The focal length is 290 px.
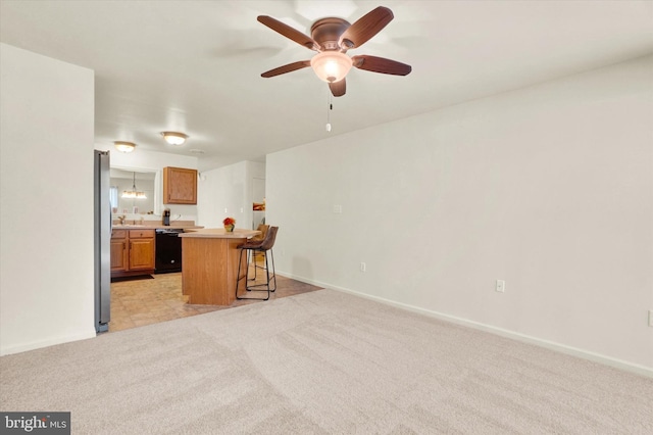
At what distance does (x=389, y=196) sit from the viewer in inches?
154

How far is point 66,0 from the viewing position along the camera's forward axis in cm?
176

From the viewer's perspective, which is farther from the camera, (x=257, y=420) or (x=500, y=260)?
(x=500, y=260)

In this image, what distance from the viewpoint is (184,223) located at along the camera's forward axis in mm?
6188

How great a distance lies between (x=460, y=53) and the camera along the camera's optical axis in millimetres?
2264

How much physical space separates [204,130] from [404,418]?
430cm

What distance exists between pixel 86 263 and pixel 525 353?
394cm

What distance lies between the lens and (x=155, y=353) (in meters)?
2.40

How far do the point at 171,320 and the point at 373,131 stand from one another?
3.41 metres

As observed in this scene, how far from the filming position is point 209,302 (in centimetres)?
377

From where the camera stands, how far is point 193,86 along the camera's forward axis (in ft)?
9.54

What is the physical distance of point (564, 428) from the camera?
5.38ft

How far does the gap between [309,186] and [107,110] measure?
9.57 feet

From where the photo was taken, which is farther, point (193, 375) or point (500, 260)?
point (500, 260)

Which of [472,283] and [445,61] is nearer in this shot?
[445,61]

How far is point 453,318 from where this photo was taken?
10.7 feet

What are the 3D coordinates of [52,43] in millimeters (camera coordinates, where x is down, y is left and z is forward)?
(-1313, 2068, 2225)

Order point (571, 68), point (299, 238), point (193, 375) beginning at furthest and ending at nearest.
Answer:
point (299, 238)
point (571, 68)
point (193, 375)

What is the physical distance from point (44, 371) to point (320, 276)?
337 cm

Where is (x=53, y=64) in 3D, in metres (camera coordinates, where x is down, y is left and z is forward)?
(-1.28, 2.28, 2.47)

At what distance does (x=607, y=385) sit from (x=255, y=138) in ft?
16.0

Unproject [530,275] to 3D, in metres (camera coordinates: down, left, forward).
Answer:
(0.54, -1.91, 2.77)

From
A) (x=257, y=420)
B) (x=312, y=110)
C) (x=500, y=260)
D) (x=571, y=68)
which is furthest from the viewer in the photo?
(x=312, y=110)
